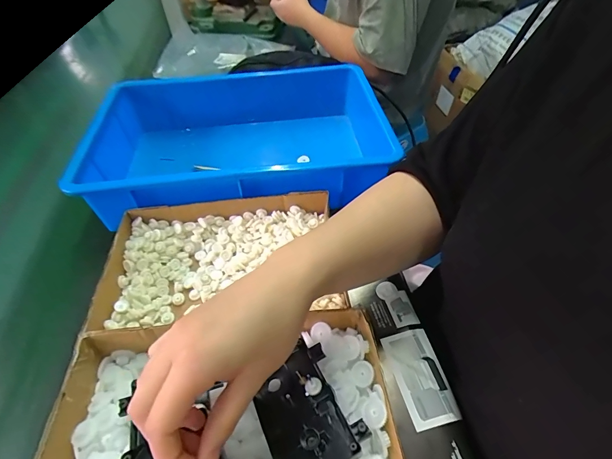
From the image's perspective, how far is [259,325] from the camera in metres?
0.214

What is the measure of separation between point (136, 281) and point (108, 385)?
0.110 meters

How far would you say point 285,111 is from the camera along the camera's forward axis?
60.9 cm

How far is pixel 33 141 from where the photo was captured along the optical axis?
0.648 metres

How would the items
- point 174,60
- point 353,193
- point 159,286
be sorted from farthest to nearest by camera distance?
point 174,60 > point 353,193 > point 159,286

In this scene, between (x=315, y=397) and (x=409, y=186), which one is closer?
(x=315, y=397)

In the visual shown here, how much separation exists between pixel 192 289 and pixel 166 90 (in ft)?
1.099

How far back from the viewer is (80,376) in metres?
0.298

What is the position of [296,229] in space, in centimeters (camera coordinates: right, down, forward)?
(-1.2, 0.0, 43.4)

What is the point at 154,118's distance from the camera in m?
0.573

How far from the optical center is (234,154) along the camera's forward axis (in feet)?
2.069

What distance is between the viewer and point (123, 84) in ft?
1.691

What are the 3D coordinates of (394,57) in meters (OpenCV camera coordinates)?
(0.170, -0.328, 0.661)

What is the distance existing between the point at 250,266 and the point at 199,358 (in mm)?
215

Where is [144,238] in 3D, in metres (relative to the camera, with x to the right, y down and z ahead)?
(-0.191, 0.011, 0.408)

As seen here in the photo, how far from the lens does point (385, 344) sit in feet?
1.168

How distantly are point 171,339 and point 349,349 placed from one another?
166 millimetres

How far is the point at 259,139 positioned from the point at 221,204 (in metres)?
0.240

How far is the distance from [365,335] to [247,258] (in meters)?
0.171

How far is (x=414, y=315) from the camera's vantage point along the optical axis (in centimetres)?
37.4

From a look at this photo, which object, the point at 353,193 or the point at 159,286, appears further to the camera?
the point at 353,193

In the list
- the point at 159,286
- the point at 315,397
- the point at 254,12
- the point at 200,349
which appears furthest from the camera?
the point at 254,12
